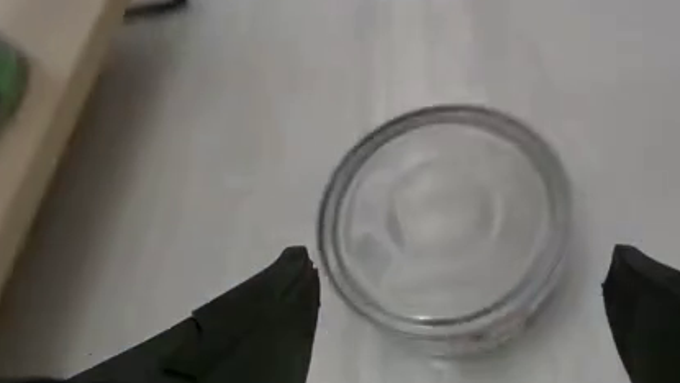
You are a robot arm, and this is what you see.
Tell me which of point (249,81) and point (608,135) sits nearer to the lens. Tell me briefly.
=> Of point (249,81) and point (608,135), nearest the camera position is point (608,135).
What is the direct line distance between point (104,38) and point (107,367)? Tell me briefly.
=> The Euclidean distance from point (104,38) to point (107,367) measures 0.252 m.
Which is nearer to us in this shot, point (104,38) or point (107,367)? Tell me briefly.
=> Of point (104,38) and point (107,367), nearest the camera position is point (107,367).
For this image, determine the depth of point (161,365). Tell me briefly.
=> Point (161,365) sits 0.064 m from the camera.
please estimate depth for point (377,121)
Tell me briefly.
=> From where the picture was taken, point (377,121) is about 0.251 m away.
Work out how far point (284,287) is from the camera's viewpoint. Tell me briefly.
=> Looking through the camera, point (284,287) is about 0.087 m away.
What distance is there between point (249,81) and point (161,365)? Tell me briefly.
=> Taking depth into account, point (249,81) and point (161,365) are 0.244 m apart.
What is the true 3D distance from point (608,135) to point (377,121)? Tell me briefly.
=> From point (608,135) to point (377,121) it is 0.103 m.
